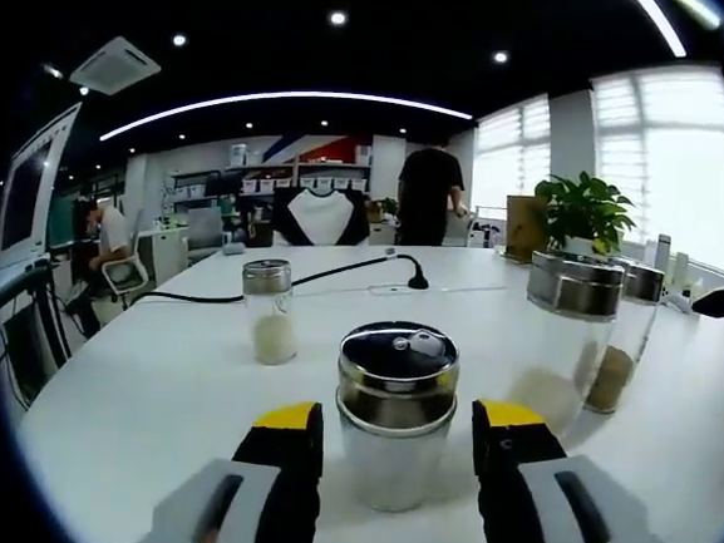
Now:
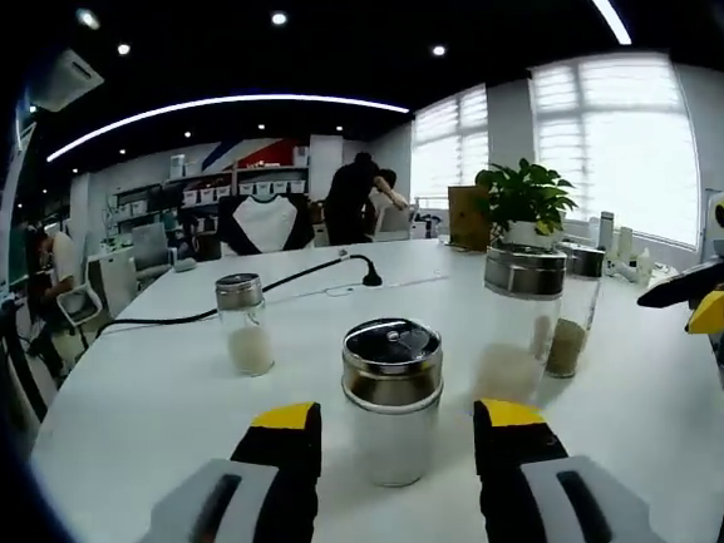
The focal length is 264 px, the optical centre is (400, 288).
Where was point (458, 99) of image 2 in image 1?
[521, 108]
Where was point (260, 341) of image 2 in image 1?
[283, 330]
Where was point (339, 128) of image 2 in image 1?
[402, 130]
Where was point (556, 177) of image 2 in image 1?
[616, 193]
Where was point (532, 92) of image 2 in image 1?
[594, 104]
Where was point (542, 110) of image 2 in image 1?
[604, 124]
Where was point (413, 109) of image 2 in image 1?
[476, 116]
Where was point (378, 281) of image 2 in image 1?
[424, 284]
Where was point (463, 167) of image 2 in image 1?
[524, 179]
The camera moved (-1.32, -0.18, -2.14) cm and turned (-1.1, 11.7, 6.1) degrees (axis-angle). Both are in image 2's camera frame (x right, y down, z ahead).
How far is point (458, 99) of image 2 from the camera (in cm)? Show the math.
In image 1: (521, 108)
Lens distortion: too large to triangulate
Depth: about 292.2 cm
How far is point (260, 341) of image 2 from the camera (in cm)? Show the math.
In image 1: (283, 330)
Lens distortion: too large to triangulate
Depth: about 20.6 cm
